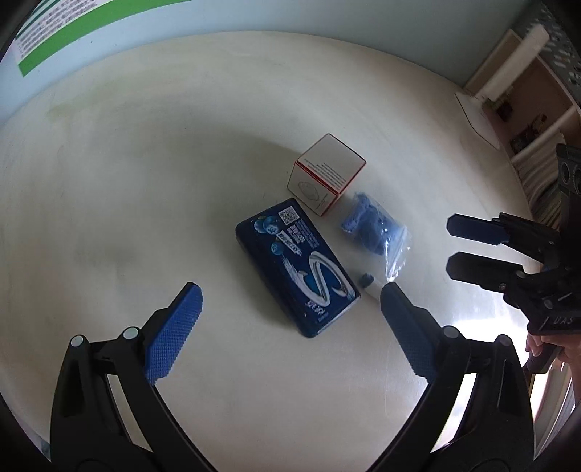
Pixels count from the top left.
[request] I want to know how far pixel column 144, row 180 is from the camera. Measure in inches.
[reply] 6.6 inches
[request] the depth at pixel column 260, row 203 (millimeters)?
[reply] 179 millimeters
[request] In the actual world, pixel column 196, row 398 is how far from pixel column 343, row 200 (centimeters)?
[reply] 20.5 centimeters
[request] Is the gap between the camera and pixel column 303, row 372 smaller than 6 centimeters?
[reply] no
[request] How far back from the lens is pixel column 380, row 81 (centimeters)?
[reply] 28.3 centimeters
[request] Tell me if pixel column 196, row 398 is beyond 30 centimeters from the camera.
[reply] no
